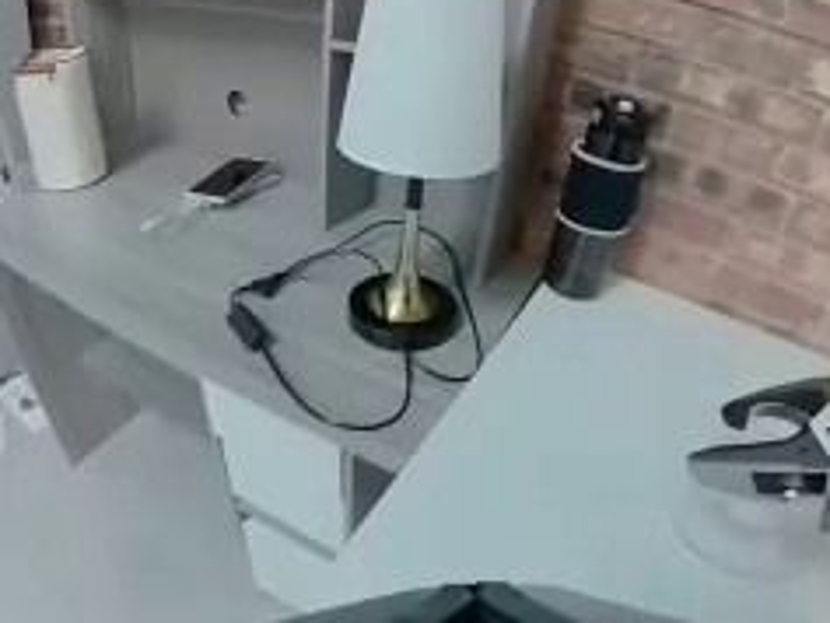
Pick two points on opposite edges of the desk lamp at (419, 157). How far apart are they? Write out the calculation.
Actual span ≈ 14.4 cm
Edges: (336, 146), (492, 167)
Apparent span = √((492 - 336)² + (167 - 146)²) = 157 px
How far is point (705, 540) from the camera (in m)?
0.42
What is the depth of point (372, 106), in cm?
43.2
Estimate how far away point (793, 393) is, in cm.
37.4
